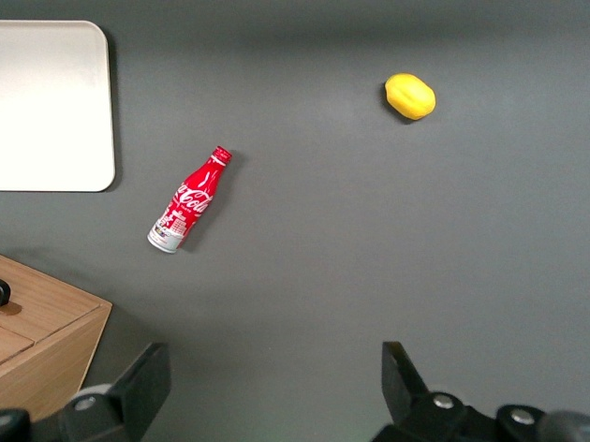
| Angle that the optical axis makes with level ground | 83° |
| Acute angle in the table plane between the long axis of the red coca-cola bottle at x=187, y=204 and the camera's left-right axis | 54° |
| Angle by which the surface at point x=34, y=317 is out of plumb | 1° |
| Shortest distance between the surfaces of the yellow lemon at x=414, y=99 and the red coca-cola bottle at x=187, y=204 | 25cm |
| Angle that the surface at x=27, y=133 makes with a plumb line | 90° |
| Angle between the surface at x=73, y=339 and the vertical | 0° |
